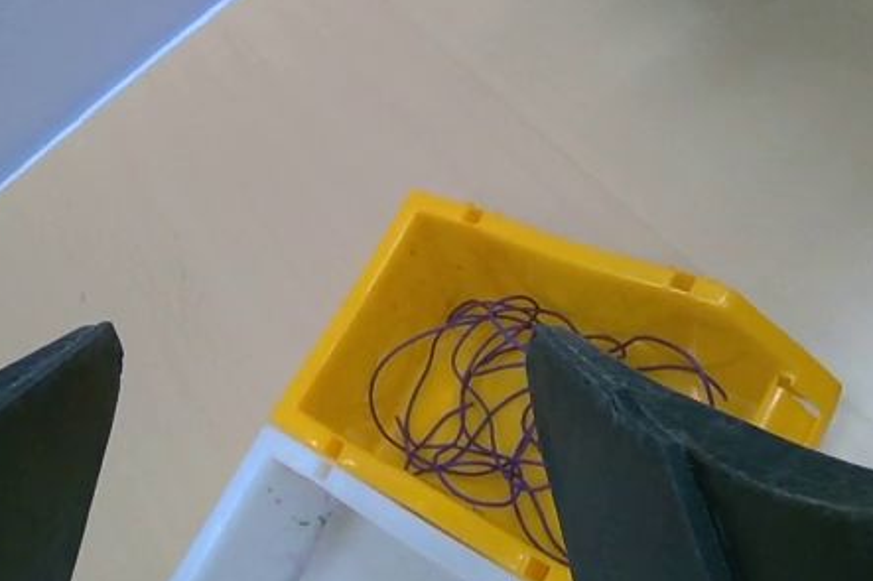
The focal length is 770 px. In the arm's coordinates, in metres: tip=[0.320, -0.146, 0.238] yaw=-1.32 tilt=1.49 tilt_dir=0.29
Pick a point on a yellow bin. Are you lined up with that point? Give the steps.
Yellow bin: pixel (446, 255)
Going straight down, the gripper lands at: (558, 566)
Gap right in the image ≈ -0.021 m
Gap up in the image ≈ 0.128 m
Image right, in the arm's axes = (cos(yaw), sin(yaw)) = (cos(-1.32), sin(-1.32)) = (0.248, -0.969)
Image up, in the arm's axes = (-sin(yaw), cos(yaw)) = (0.969, 0.248)
Move = gap right · image right + gap up · image up = -0.021 · (0.248, -0.969) + 0.128 · (0.969, 0.248) = (0.119, 0.052) m
Goal = tip + move = (0.320, -0.146) + (0.119, 0.052) = (0.439, -0.094) m
Length of the move = √(0.119² + 0.052²) = 0.130 m
Lined up (within 0.02 m)? 0.130 ≥ 0.02, so no
